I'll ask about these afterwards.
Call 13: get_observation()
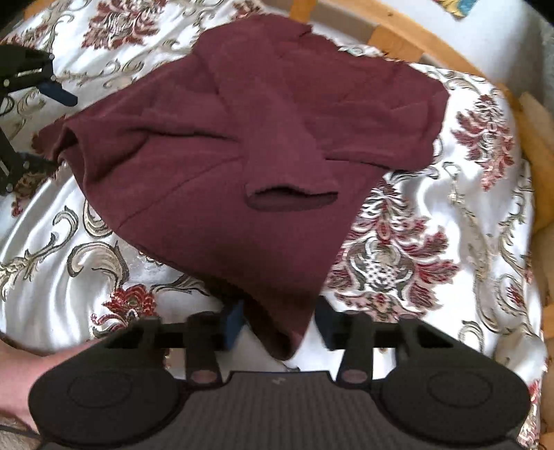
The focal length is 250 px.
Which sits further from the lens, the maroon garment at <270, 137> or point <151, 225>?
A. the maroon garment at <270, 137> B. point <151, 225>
A
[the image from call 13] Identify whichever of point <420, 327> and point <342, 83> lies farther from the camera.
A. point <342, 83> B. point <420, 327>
A
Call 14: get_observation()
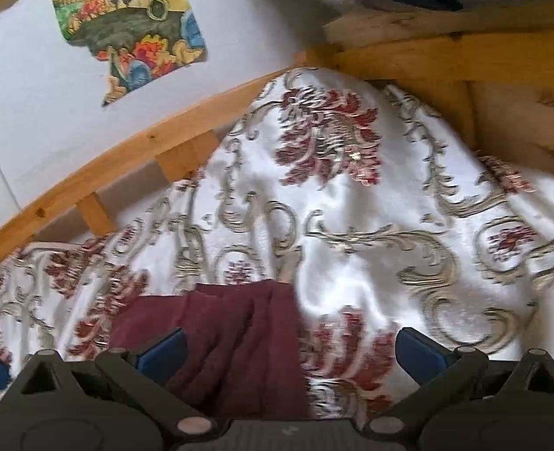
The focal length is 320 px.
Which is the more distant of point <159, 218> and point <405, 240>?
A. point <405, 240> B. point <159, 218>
B
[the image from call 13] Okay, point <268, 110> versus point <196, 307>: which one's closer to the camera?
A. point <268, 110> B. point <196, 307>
B
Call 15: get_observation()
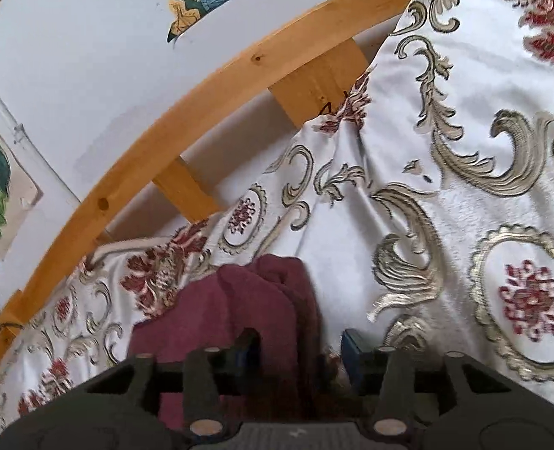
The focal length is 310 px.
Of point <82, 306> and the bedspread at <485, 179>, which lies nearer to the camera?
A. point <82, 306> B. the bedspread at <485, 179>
B
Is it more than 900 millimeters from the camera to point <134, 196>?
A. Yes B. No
B
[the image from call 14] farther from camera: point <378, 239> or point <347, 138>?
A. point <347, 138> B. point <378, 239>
A
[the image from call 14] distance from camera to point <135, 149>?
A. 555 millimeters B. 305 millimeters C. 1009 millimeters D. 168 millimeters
A
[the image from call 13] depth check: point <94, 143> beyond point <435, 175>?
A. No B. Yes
A
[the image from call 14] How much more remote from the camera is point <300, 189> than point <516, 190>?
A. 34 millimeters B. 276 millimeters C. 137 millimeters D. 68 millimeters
C
